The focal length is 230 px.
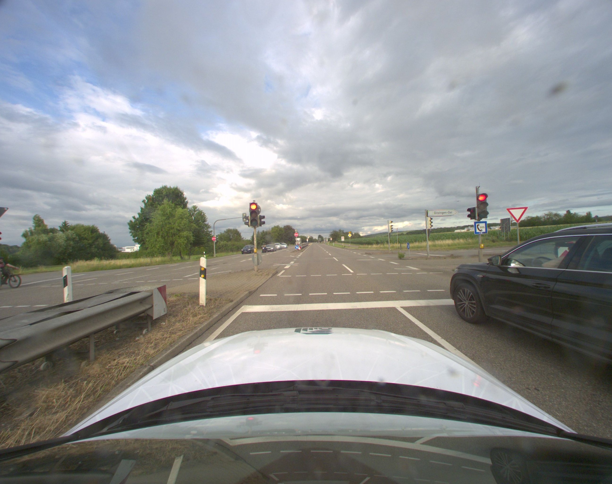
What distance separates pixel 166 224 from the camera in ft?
104

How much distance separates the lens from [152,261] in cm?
2540

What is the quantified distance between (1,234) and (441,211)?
2748 cm

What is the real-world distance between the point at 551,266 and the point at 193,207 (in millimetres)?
43924

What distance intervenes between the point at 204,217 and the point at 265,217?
3328 centimetres

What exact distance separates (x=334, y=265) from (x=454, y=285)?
10391 mm

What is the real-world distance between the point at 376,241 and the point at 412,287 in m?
51.2

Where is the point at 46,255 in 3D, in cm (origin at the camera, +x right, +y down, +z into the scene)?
(-7686, 417, 6661)

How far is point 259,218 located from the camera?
11.4 meters

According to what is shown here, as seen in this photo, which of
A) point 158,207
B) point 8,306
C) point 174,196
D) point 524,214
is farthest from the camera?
point 174,196

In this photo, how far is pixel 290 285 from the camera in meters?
8.14

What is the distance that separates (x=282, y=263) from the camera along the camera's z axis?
17.1m

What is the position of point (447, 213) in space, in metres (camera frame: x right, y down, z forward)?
(10.89, -2.12, 18.25)

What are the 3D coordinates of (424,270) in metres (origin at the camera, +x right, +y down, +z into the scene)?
(5.87, 1.48, 11.76)

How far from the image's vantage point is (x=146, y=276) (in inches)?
545

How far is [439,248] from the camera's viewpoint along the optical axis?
30912mm

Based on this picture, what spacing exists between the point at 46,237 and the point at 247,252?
227 ft

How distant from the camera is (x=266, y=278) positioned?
966 centimetres

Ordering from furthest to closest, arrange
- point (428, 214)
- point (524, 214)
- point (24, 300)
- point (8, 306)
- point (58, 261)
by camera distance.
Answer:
1. point (58, 261)
2. point (428, 214)
3. point (524, 214)
4. point (24, 300)
5. point (8, 306)

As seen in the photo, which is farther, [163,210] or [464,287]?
[163,210]

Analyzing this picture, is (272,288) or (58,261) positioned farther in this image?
(58,261)

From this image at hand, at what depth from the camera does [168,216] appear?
105 ft

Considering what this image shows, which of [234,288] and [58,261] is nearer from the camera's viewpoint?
[234,288]
